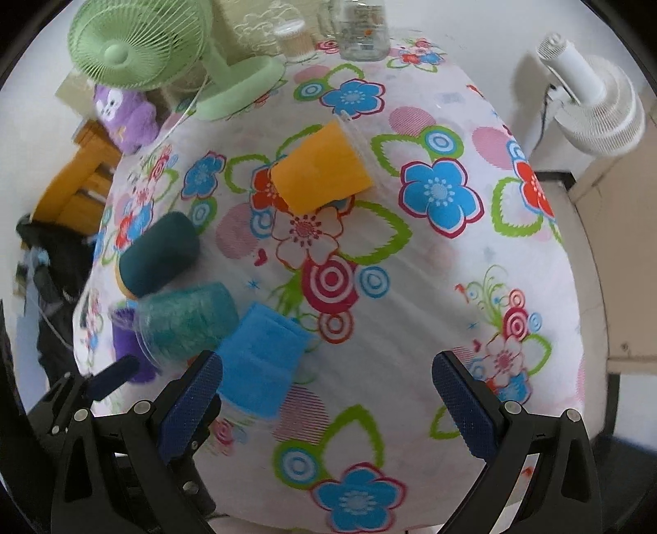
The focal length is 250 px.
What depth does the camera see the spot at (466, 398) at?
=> 7.7cm
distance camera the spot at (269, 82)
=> 30.2cm
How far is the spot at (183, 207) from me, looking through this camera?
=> 28.6cm
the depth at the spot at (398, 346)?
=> 19.0cm
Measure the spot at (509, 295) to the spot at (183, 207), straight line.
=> 37.9cm
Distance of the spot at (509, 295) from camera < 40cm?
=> yes
